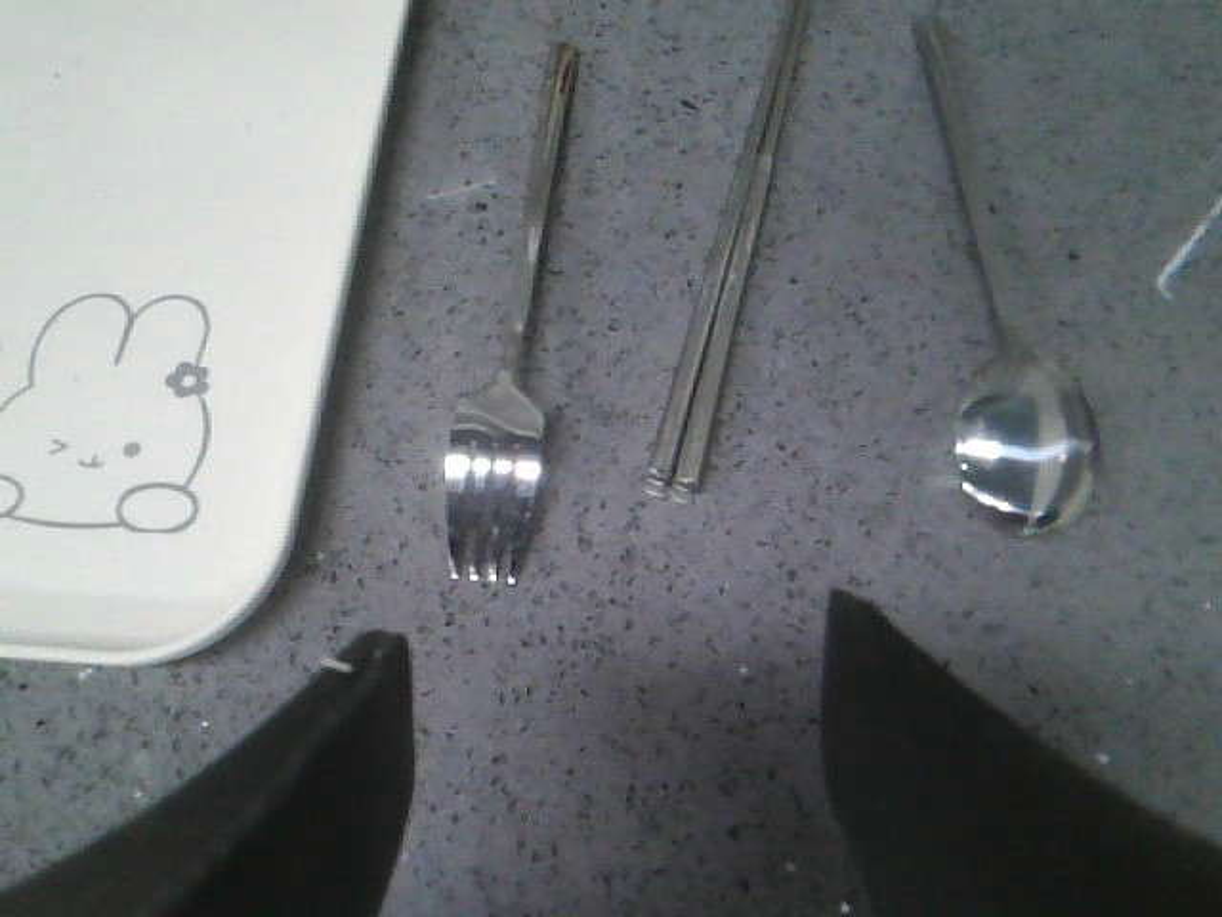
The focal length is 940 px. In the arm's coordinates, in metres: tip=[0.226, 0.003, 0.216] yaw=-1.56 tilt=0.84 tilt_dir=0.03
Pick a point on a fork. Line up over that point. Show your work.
Fork: at (493, 459)
Spot straight below the gripper: (642, 800)
Error right in the image ≈ -0.036 m
Error up in the image ≈ 0.081 m
Image right, in the arm's axes = (cos(yaw), sin(yaw)) = (cos(-1.56), sin(-1.56)) = (0.011, -1.000)
Image up, in the arm's axes = (-sin(yaw), cos(yaw)) = (1.000, 0.011)
Move = error right × image right + error up × image up = -0.036 × (0.011, -1.000) + 0.081 × (1.000, 0.011) = (0.081, 0.037) m
Goal = tip + move = (0.226, 0.003) + (0.081, 0.037) = (0.307, 0.040) m
Distance to move = √(0.081² + 0.037²) = 0.089 m
Already lined up (within 0.02 m)? 0.089 ≥ 0.02, so no
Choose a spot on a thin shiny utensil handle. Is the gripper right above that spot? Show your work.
Thin shiny utensil handle: at (562, 67)
Spot straight below the gripper: (642, 800)
Error right in the image ≈ -0.019 m
Error up in the image ≈ 0.225 m
Image right, in the arm's axes = (cos(yaw), sin(yaw)) = (cos(-1.56), sin(-1.56)) = (0.011, -1.000)
Image up, in the arm's axes = (-sin(yaw), cos(yaw)) = (1.000, 0.011)
Move = error right × image right + error up × image up = -0.019 × (0.011, -1.000) + 0.225 × (1.000, 0.011) = (0.225, 0.021) m
Goal = tip + move = (0.226, 0.003) + (0.225, 0.021) = (0.451, 0.024) m
Distance to move = √(0.225² + 0.021²) = 0.226 m
Lined up (within 0.02 m)? 0.226 ≥ 0.02, so no
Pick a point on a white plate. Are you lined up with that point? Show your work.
White plate: at (188, 144)
Spot straight below the gripper: (642, 800)
Error right in the image ≈ -0.135 m
Error up in the image ≈ 0.194 m
Image right, in the arm's axes = (cos(yaw), sin(yaw)) = (cos(-1.56), sin(-1.56)) = (0.011, -1.000)
Image up, in the arm's axes = (-sin(yaw), cos(yaw)) = (1.000, 0.011)
Move = error right × image right + error up × image up = -0.135 × (0.011, -1.000) + 0.194 × (1.000, 0.011) = (0.193, 0.137) m
Goal = tip + move = (0.226, 0.003) + (0.193, 0.137) = (0.419, 0.140) m
Distance to move = √(0.193² + 0.137²) = 0.237 m
Lined up (within 0.02 m)? 0.237 ≥ 0.02, so no
